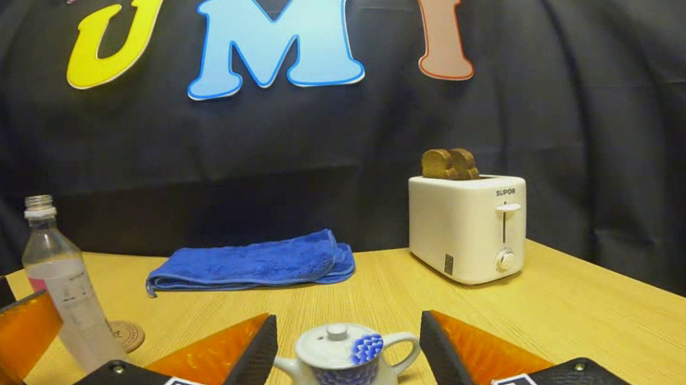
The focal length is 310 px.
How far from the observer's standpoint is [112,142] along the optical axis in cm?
49.6

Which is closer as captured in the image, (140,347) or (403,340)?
(403,340)

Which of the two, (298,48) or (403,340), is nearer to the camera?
(403,340)

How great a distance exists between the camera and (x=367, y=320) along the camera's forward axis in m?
0.324

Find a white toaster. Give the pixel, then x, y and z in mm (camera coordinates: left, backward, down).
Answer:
(468, 226), at (-166, -364, 51)

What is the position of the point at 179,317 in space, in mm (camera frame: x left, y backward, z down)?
(217, -318, 189)

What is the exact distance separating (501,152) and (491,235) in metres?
0.357

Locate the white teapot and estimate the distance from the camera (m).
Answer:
(340, 369), 0.150 m

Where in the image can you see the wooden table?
(587, 312)

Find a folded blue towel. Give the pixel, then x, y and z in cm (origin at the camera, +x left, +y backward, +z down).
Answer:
(251,266), at (14.7, -44.8, 13.4)

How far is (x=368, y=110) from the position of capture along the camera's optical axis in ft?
1.841

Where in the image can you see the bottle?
(66, 295)

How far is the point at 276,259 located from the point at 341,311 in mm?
170

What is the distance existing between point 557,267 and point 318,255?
1.334 ft

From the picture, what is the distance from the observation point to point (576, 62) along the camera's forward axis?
485 millimetres

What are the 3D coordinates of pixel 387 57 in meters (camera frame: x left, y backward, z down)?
(-0.091, -0.555, -0.318)

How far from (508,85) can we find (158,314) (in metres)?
0.865

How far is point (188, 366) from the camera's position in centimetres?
8.1

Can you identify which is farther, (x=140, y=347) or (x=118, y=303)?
(x=118, y=303)

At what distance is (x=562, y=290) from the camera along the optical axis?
1.012ft

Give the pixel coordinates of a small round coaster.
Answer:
(128,335)

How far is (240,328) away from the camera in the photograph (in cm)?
12.3

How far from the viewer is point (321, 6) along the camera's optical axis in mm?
525
